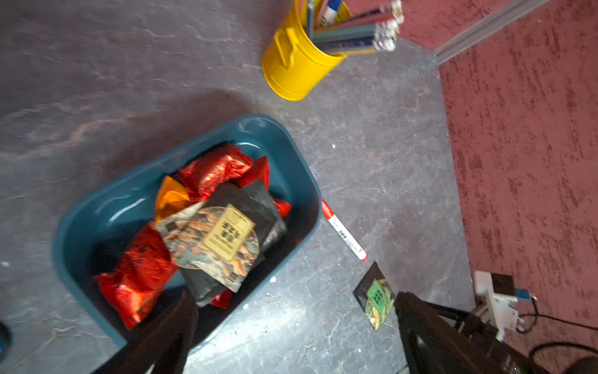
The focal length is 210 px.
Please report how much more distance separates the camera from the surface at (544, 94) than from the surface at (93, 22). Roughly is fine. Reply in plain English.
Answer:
by 26cm
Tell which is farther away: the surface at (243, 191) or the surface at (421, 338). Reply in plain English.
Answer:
The surface at (243, 191) sits farther back.
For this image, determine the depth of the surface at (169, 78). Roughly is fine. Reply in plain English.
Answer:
The surface at (169, 78) sits about 27cm away.
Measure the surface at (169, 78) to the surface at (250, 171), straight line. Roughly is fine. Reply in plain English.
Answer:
It's about 15cm.
